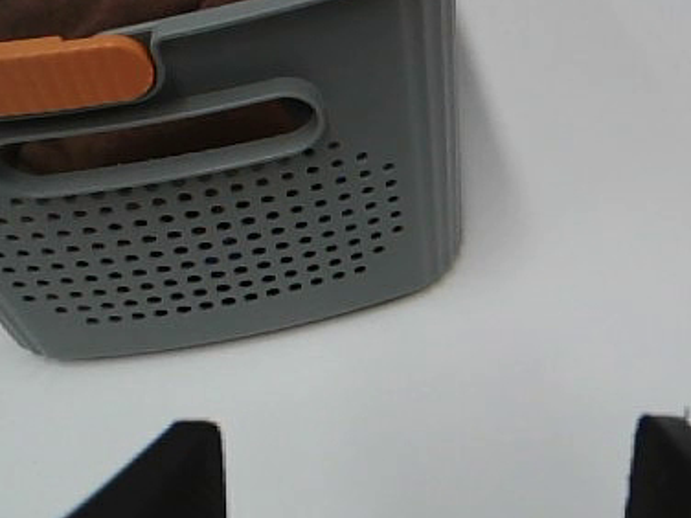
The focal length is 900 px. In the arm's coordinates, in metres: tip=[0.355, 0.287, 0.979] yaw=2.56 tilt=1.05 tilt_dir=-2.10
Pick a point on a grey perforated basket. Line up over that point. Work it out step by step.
Grey perforated basket: pixel (225, 221)
Going straight down, the gripper lands: below the image
Offset right in the image ≈ -0.094 m
Offset up in the image ≈ 0.194 m
Image right, in the arm's axes = (cos(yaw), sin(yaw)) = (cos(2.56), sin(2.56)) = (-0.836, 0.549)
Image up, in the arm's axes = (-sin(yaw), cos(yaw)) = (-0.549, -0.836)
Move = offset right × image right + offset up × image up = -0.094 × (-0.836, 0.549) + 0.194 × (-0.549, -0.836) = (-0.028, -0.214) m
New position = tip + move = (0.355, 0.287) + (-0.028, -0.214) = (0.327, 0.073) m
Distance to move = √((-0.028)² + (-0.214)²) = 0.216 m
Lined up before moving (within 0.02 m)? 0.216 ≥ 0.02, so no
